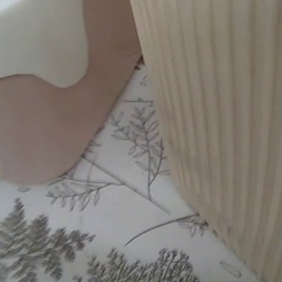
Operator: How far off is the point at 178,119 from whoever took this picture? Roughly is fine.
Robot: Approx. 14 centimetres.
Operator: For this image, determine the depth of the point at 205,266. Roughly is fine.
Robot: Approx. 17 centimetres.
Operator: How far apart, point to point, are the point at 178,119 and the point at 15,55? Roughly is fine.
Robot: Approx. 6 centimetres.
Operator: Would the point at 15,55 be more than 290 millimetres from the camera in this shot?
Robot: No.
